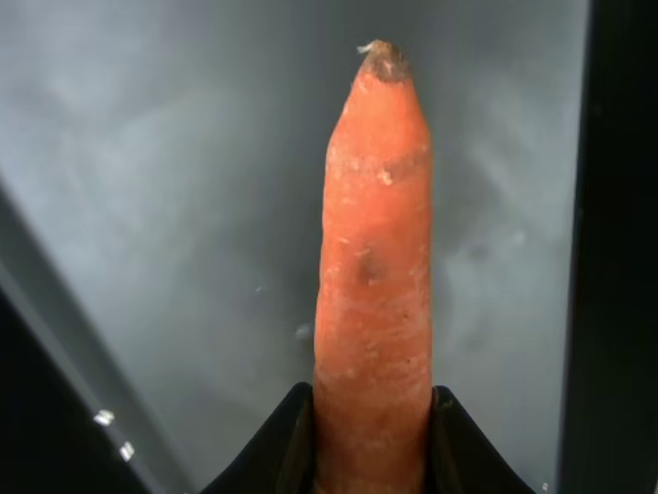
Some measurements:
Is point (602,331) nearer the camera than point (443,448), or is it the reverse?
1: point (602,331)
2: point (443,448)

2

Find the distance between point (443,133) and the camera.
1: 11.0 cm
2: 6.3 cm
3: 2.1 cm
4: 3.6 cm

1

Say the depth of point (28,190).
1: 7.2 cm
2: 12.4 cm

2

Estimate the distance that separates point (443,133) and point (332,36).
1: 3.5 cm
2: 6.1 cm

1

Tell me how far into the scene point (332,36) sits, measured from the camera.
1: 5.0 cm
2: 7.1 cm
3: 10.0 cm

3

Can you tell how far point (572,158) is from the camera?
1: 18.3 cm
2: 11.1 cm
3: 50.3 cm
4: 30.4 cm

2

